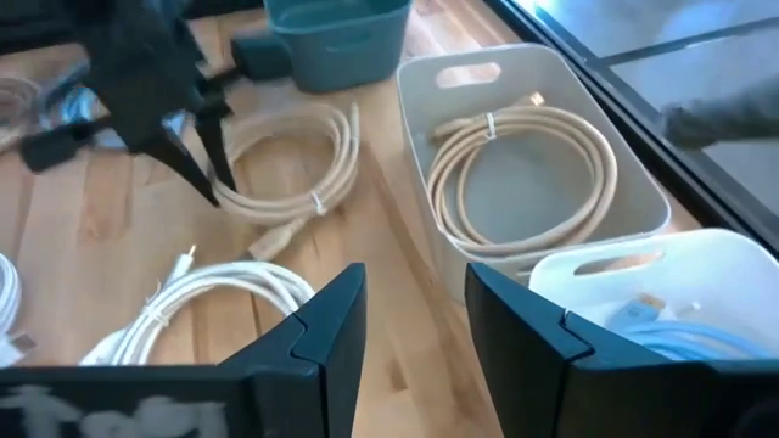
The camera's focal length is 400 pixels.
Query: How far left or right of the fingertips is the beige coil at [298, 170]?
A. 94mm right B. 94mm left
Result: B. 94mm left
Query: In the wrist view, how should the gripper be shifted to sit in line with the white bin at [659, 292]?
A. 172mm right / 83mm up B. 172mm right / 83mm down C. 172mm left / 83mm up D. 172mm left / 83mm down
Result: B. 172mm right / 83mm down
Query: Checking: how far is the white bin at [659, 292] from my camera right now?
A. 263mm B. 144mm
Result: A. 263mm
Query: On which side, left or right, of the fingers is the beige bin at [534, 158]?
A. right B. left
Result: A. right
